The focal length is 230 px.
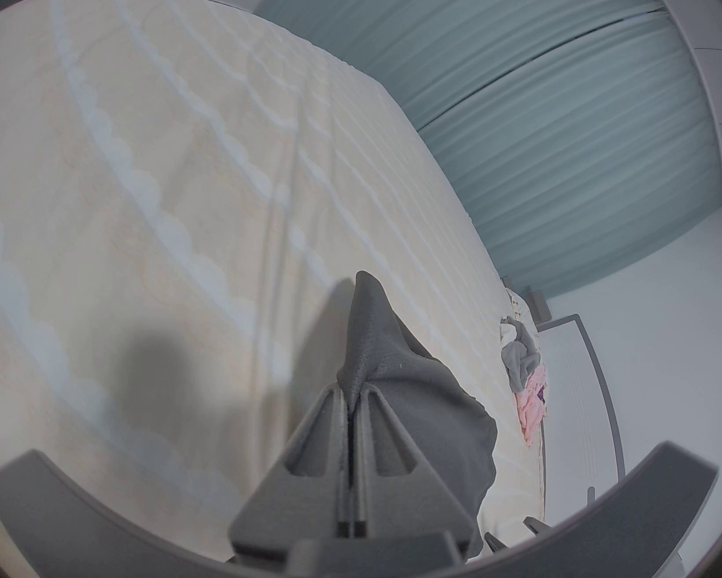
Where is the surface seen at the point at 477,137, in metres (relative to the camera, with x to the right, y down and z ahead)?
(0.742, -0.927, 1.158)

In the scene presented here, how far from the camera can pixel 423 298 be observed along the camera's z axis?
0.939ft

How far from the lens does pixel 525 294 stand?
1.717 metres

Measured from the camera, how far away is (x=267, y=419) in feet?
0.319

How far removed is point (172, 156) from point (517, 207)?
1.777m

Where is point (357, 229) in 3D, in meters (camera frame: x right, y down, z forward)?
(-0.003, -0.058, 0.220)

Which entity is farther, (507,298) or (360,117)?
(507,298)

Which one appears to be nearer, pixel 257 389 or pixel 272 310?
pixel 257 389

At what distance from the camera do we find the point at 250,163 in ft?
0.440

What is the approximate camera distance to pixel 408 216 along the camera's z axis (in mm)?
347

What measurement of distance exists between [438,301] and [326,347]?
222mm

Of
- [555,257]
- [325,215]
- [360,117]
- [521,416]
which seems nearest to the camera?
[325,215]

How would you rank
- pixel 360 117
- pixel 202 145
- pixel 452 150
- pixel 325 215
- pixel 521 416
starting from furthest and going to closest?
pixel 452 150 → pixel 521 416 → pixel 360 117 → pixel 325 215 → pixel 202 145

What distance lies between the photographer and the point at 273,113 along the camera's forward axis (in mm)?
171

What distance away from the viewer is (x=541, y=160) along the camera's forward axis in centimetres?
109.0

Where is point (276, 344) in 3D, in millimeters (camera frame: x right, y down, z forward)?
(-45, 30, 118)

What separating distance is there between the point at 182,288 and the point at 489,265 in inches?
48.90

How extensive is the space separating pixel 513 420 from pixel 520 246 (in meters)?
1.413

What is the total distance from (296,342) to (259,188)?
10.2 centimetres

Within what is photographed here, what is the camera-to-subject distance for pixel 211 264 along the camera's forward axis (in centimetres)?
9.8

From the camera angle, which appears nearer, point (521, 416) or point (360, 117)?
point (360, 117)

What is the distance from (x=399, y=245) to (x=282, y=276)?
0.601 feet

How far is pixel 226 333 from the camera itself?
96mm
